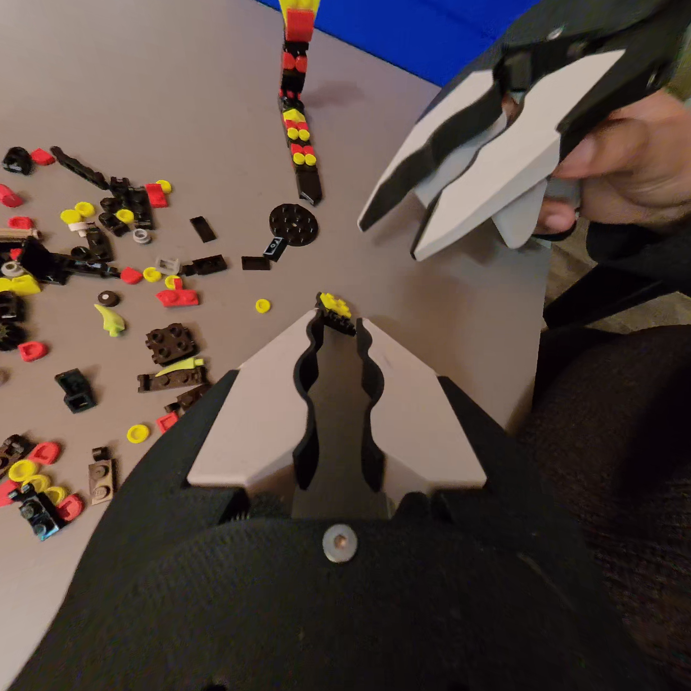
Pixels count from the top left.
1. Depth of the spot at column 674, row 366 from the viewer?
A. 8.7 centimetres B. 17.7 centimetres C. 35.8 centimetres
B
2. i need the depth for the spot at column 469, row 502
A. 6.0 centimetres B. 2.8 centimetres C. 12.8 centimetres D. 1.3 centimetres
A
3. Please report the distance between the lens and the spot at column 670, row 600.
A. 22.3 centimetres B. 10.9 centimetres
B
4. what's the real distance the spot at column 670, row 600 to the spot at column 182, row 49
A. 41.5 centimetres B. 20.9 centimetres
A
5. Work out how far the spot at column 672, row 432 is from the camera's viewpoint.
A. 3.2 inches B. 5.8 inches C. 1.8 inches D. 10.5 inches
B
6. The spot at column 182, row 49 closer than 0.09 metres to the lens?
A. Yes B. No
B
